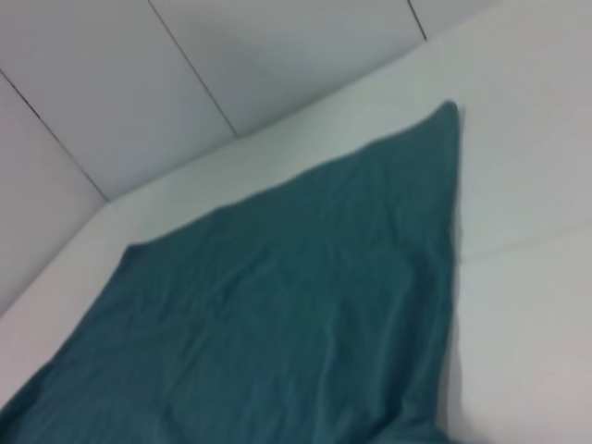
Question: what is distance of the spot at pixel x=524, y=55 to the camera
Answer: 65.7 cm

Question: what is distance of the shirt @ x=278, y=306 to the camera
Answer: 50.3 cm

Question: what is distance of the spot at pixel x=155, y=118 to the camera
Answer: 110.7 cm

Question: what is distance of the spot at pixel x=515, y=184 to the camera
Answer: 45.7 cm

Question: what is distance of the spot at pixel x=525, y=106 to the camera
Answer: 55.5 cm

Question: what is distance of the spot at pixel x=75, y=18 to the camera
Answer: 102.4 cm

